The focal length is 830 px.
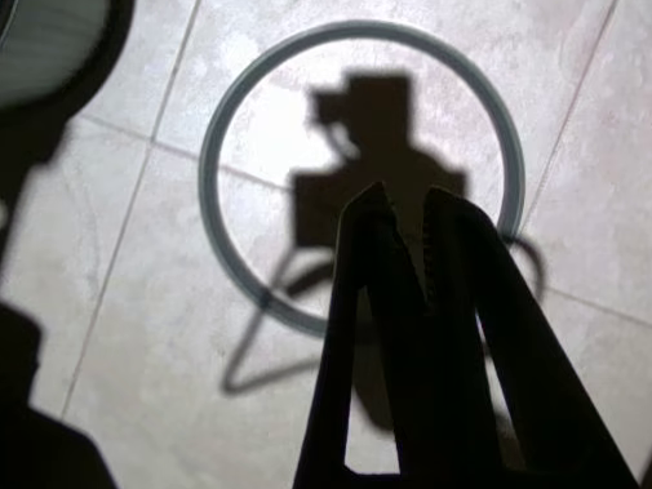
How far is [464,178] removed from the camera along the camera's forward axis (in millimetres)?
714

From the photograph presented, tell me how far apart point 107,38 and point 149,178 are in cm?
12.6

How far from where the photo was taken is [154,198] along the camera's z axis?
2.478 ft

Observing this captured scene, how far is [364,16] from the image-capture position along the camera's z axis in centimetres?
70.4

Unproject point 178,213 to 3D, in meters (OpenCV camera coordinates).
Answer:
(-0.135, -0.028, 0.758)

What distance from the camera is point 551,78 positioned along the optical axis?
0.704 m

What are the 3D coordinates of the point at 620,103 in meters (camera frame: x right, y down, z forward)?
(0.248, -0.120, 0.705)

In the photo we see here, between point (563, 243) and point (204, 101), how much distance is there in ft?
1.110

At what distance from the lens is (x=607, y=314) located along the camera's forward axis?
0.731 metres

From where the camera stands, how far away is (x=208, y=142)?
0.748 m

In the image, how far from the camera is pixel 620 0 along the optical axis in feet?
2.273

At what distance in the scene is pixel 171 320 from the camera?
76.2cm

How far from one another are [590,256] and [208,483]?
40.0cm

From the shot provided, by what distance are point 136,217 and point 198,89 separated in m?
0.127

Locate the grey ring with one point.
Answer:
(209,168)
